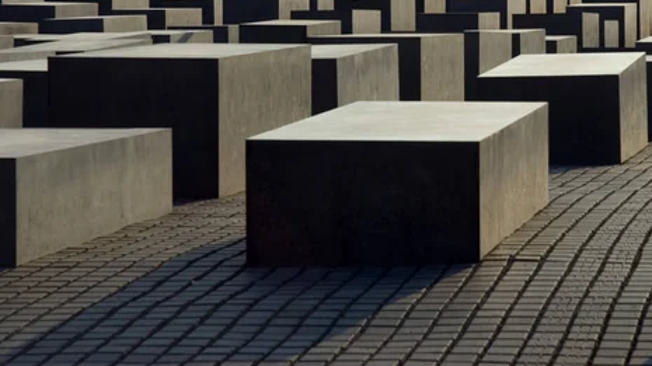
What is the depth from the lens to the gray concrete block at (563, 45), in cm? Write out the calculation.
Opposite edges: (545, 44), (577, 44)
True span parallel to the image plane: about 38.9 cm
Span in the image = 577 - 545 = 32 px
Focal length: about 1600 px
Depth = focal length * true span / span in the image = 1600 * 38.9 / 32 = 1945.0 cm
